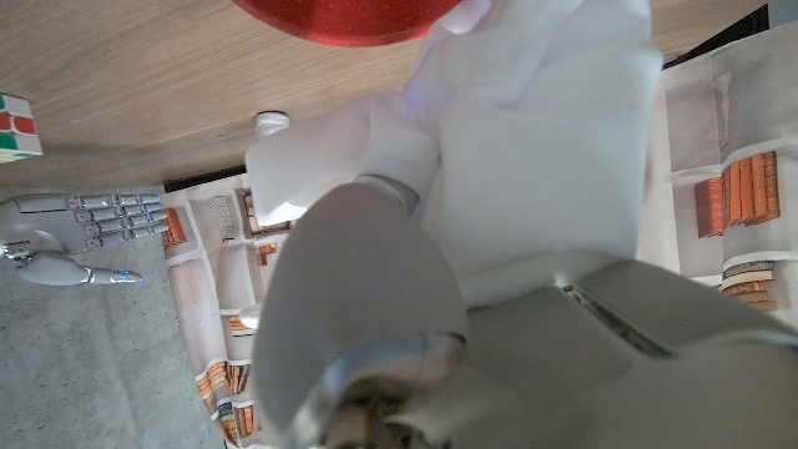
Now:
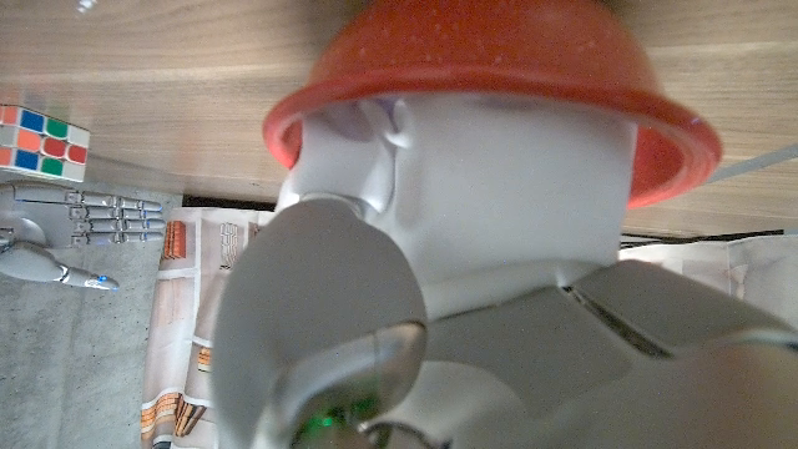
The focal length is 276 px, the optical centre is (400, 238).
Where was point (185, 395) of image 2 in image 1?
[229, 361]
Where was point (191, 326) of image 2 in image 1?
[214, 302]
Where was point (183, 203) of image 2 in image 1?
[166, 190]
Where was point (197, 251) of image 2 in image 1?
[195, 232]
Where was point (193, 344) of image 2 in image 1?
[222, 317]
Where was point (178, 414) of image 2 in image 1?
[229, 377]
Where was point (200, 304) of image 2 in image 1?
[215, 281]
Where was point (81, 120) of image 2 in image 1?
[13, 86]
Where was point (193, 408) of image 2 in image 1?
[240, 368]
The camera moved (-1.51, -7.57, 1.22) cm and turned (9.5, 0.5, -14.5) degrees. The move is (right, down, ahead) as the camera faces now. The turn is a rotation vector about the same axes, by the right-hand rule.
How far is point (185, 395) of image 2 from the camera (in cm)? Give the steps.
Match in image 1: (229, 361)
Lens distortion: small, but non-square pixels can throw off triangulation
Depth by eye ≈ 84.5 cm
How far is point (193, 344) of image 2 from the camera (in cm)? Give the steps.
Match in image 1: (222, 317)
Lens distortion: small, but non-square pixels can throw off triangulation
Depth by eye ≈ 86.3 cm
